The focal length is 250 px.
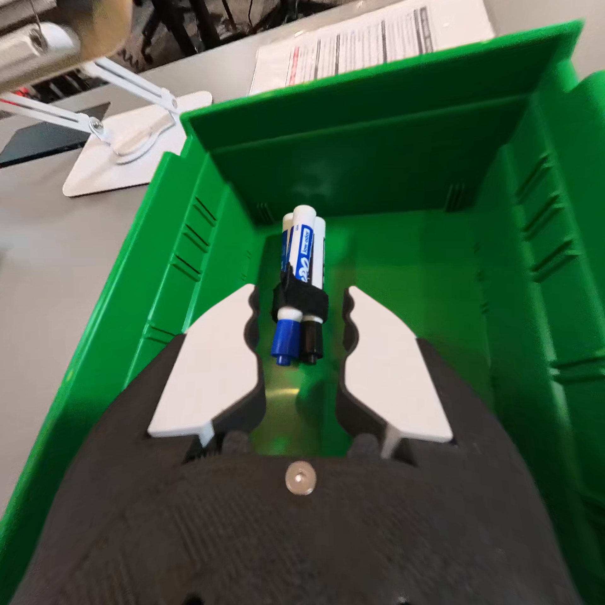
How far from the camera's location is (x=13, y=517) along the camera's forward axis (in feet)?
0.31

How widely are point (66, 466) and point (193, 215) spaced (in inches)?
5.80

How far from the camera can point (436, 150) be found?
0.531 feet

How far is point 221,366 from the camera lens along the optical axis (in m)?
0.08

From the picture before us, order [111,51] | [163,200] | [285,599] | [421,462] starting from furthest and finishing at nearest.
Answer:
[111,51]
[163,200]
[421,462]
[285,599]

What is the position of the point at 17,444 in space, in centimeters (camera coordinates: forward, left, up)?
(23.1, 25.9, -12.9)

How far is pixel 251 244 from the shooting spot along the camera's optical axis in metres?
0.24

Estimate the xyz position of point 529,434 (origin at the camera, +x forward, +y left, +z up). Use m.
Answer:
(0.120, -0.107, -0.062)

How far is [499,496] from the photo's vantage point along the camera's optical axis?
52 millimetres

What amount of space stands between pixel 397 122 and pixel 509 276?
0.362 feet

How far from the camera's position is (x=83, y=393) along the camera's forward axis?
115mm

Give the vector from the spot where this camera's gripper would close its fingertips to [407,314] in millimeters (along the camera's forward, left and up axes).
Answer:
(34, -75, -16)

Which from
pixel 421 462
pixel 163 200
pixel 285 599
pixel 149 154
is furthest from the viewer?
pixel 149 154

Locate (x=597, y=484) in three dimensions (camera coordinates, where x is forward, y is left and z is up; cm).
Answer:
(8.7, -10.1, -6.2)

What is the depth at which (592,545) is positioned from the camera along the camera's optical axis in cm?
8.9

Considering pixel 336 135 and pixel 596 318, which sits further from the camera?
pixel 336 135

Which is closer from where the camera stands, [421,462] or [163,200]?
[421,462]

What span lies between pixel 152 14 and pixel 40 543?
3.50 meters

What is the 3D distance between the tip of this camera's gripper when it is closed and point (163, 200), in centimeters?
10.0

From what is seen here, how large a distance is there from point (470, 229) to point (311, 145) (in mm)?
132

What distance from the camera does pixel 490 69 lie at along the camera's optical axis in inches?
4.89

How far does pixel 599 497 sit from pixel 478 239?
0.487 ft

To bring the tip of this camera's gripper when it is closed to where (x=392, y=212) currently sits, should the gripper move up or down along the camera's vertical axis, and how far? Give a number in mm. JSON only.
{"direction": "up", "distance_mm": 69}

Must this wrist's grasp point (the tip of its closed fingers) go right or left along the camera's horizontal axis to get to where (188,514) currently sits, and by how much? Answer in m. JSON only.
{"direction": "left", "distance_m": 0.020}

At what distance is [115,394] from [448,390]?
0.15 meters

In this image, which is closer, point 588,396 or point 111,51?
point 588,396

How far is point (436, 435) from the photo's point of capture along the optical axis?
6.2 cm
